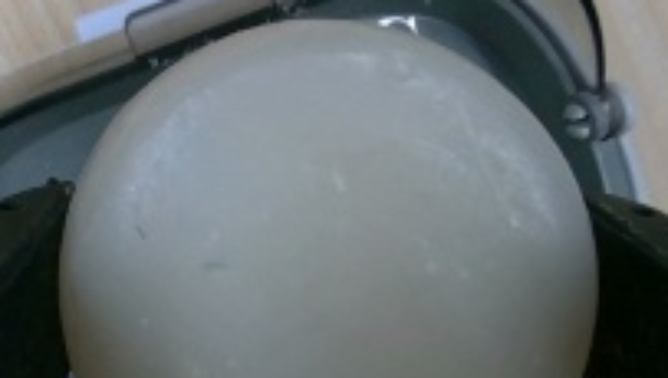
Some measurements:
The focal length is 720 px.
Question: At what distance from the camera does pixel (491, 336) appear?
Answer: 81 millimetres.

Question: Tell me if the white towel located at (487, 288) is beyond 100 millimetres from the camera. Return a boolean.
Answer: This photo doesn't show any white towel.

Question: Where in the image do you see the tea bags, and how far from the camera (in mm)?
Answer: I can't spot any tea bags.

Question: At which pixel can you see the pale cream ball, and how far away, in mm?
Answer: (330, 277), 77 millimetres

